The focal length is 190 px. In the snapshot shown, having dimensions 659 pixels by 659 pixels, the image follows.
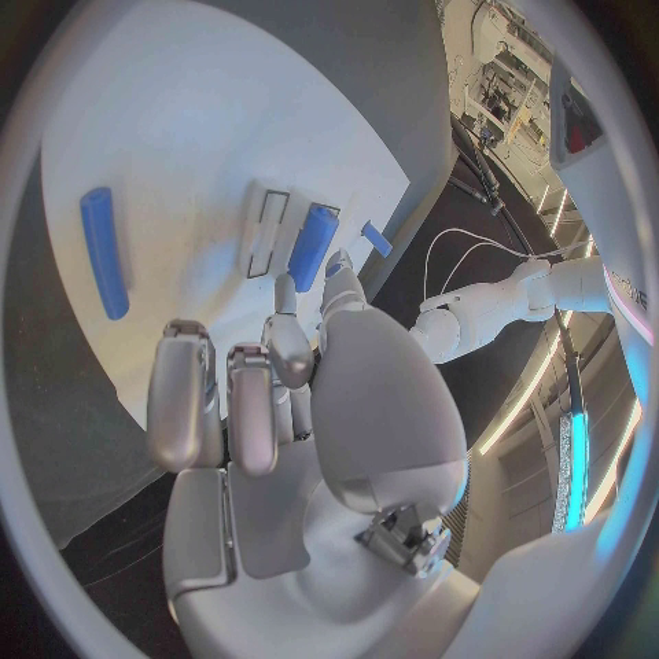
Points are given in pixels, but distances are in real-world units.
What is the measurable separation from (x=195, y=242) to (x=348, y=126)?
0.128 m

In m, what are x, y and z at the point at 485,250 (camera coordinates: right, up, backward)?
(0.611, 0.236, -0.515)

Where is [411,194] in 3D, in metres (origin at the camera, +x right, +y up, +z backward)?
(0.174, 0.213, -0.305)

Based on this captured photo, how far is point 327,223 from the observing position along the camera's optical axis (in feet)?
0.420

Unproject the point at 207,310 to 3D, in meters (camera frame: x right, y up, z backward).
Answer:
(-0.091, 0.011, -0.129)

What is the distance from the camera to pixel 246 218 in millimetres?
107

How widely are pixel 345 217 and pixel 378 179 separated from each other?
0.060 m

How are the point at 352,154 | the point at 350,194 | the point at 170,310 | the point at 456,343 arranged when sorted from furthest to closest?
the point at 456,343
the point at 350,194
the point at 352,154
the point at 170,310

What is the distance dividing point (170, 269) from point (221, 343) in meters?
0.095

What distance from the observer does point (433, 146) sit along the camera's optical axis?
0.237 m

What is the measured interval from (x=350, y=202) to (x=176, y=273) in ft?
0.557

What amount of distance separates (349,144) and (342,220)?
71 millimetres

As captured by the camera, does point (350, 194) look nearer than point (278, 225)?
No

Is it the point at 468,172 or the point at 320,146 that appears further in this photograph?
the point at 468,172

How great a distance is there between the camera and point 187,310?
113 millimetres

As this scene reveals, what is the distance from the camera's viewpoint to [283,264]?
0.145 metres

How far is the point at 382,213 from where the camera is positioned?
25.8cm

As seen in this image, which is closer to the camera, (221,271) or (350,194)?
(221,271)

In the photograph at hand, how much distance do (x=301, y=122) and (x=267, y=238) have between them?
0.065 metres

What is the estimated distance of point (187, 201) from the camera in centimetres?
7.1

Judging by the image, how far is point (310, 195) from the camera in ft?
0.445

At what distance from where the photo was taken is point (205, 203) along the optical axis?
79mm

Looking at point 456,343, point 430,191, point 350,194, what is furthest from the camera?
point 430,191
